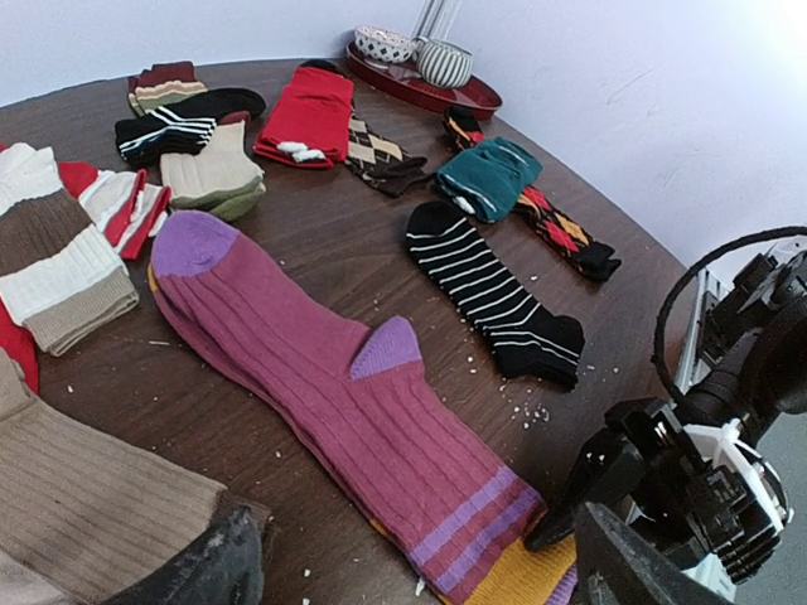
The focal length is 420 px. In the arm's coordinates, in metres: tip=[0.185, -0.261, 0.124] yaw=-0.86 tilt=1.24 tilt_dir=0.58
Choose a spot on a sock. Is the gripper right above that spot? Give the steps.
Sock: at (536, 343)
Spot straight below the gripper: (334, 585)
Gap right in the picture ≈ 0.133 m
Gap up in the picture ≈ 0.181 m
Picture right, in the arm's axes = (cos(yaw), sin(yaw)) = (cos(-0.86), sin(-0.86)) = (0.652, -0.758)
Picture up, in the arm's axes = (-sin(yaw), cos(yaw)) = (0.758, 0.652)
Move = gap right · picture right + gap up · picture up = 0.133 · (0.652, -0.758) + 0.181 · (0.758, 0.652) = (0.224, 0.017) m
New position = tip + move = (0.185, -0.261) + (0.224, 0.017) = (0.409, -0.244) m
Length of the move = √(0.224² + 0.017²) = 0.225 m
Lined up (within 0.02 m)? 0.225 ≥ 0.02, so no
